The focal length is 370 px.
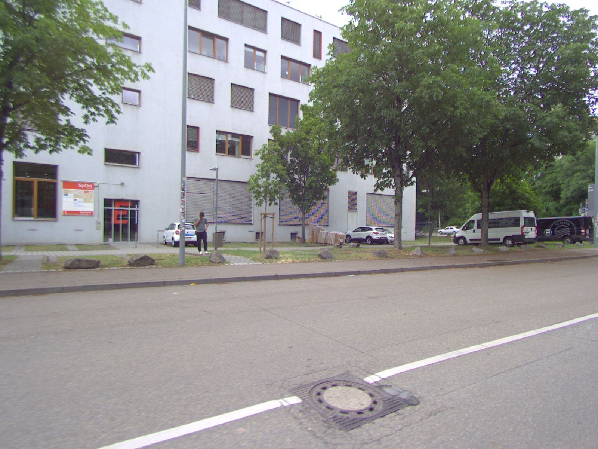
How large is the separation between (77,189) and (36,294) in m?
20.0

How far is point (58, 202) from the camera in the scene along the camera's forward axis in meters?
23.4

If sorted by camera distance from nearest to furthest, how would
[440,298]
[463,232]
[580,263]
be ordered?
[440,298] → [580,263] → [463,232]

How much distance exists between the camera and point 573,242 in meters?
27.9

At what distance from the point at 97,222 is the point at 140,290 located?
20.2 metres

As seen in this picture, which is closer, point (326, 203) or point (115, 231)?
point (115, 231)

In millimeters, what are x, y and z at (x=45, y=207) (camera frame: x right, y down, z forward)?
(-16252, -1063, 23223)

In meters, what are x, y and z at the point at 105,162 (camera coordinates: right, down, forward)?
(-13.28, -4.08, 24.95)

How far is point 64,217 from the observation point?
2360cm

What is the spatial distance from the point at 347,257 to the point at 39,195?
2044 cm

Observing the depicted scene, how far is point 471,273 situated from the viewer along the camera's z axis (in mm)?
11948

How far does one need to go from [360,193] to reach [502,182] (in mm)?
14963

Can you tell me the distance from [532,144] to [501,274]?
30.0ft

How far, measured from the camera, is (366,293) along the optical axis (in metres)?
8.01

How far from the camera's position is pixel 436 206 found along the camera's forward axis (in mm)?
48244

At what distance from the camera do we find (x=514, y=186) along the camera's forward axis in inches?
1153

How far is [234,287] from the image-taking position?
319 inches

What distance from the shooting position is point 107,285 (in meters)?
7.70

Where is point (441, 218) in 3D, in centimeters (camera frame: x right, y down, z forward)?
(2777, -112, 7249)

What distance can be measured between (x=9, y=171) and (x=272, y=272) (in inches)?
833

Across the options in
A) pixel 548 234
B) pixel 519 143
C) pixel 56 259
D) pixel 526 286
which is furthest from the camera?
pixel 548 234

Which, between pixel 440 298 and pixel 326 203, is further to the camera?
pixel 326 203

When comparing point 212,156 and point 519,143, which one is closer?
point 519,143
